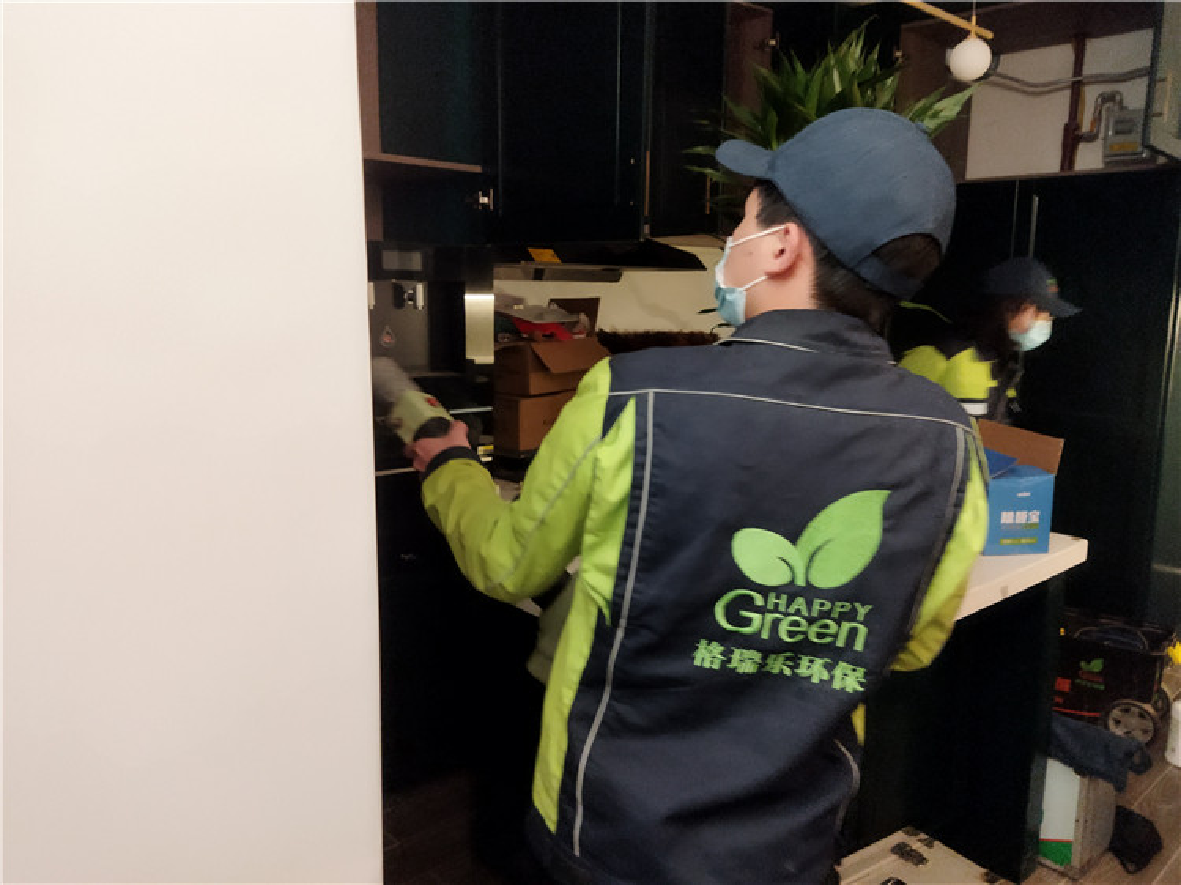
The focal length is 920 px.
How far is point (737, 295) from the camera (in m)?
0.94
